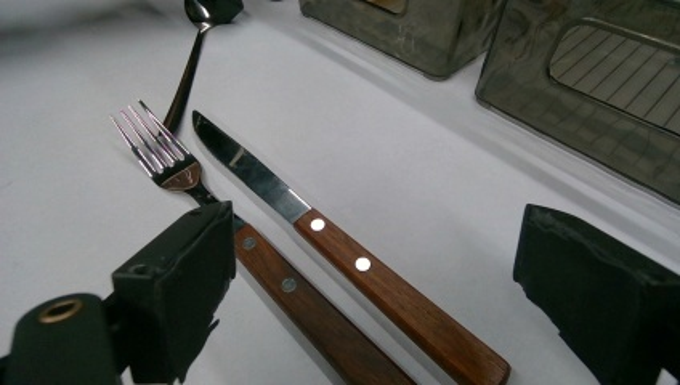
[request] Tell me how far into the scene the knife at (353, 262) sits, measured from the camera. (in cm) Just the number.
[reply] 13.9
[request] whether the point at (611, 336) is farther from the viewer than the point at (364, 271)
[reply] no
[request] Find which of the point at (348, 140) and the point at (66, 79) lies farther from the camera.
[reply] point at (66, 79)
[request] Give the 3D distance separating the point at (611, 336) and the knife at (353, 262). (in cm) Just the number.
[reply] 8.7
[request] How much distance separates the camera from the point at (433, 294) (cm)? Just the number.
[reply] 13.8
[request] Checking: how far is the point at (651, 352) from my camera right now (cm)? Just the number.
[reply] 6.0
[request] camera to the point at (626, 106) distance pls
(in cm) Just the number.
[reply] 19.9
